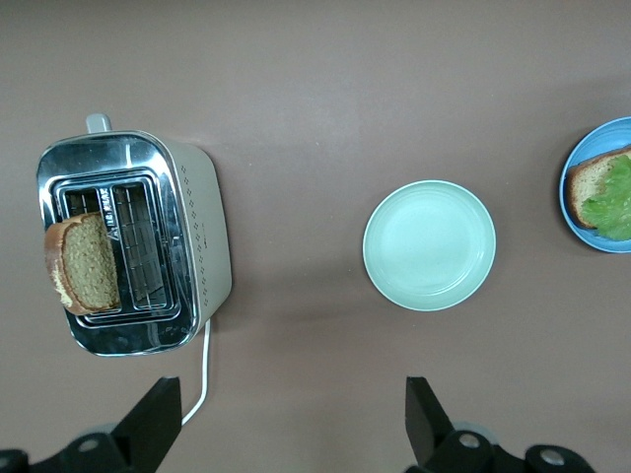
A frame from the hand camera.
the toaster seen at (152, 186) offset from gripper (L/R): Left: 167 millimeters.
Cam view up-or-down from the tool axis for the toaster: Up.
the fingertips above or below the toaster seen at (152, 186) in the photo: Below.
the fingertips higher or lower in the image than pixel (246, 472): Higher.
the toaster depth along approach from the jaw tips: 248 millimeters.
